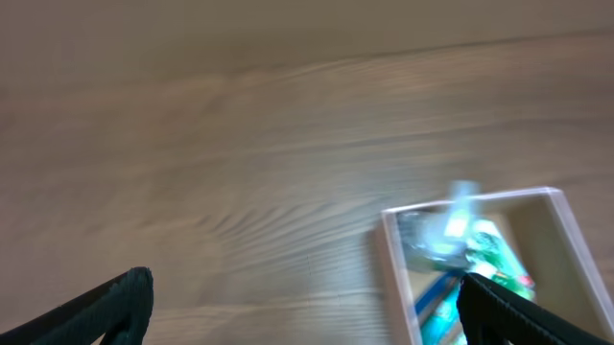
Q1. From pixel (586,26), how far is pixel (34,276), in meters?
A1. 0.936 m

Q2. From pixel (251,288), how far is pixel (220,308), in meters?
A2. 0.046 m

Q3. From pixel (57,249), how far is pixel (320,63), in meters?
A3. 0.490 m

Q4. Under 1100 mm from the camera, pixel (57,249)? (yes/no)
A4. Yes

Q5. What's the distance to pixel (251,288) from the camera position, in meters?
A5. 0.406 m

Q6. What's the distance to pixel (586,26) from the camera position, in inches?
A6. 20.5 in

